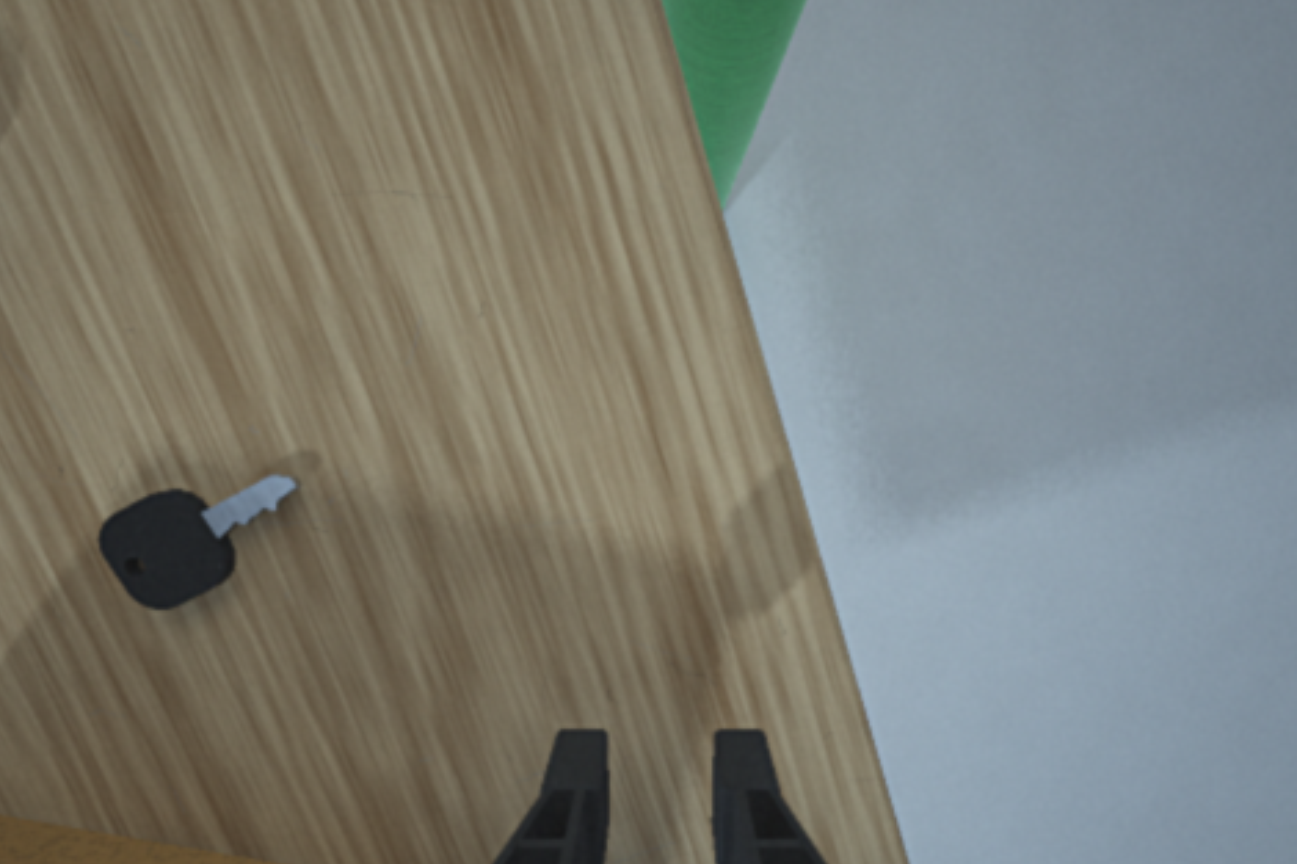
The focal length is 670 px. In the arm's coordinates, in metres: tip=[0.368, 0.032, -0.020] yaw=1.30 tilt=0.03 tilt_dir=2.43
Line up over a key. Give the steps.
Key: at (183, 539)
Spot straight below the gripper: (659, 719)
Offset right in the image ≈ -0.093 m
Offset up in the image ≈ 0.041 m
Image right, in the arm's axes = (cos(yaw), sin(yaw)) = (cos(1.30), sin(1.30)) = (0.267, 0.964)
Image up, in the arm's axes = (-sin(yaw), cos(yaw)) = (-0.964, 0.267)
Move = offset right · image right + offset up · image up = -0.093 · (0.267, 0.964) + 0.041 · (-0.964, 0.267) = (-0.064, -0.079) m
Target = tip + move = (0.368, 0.032) + (-0.064, -0.079) = (0.304, -0.047) m
Length of the move = √((-0.064)² + (-0.079)²) = 0.102 m
Lined up already (within 0.02 m)? 0.102 ≥ 0.02, so no
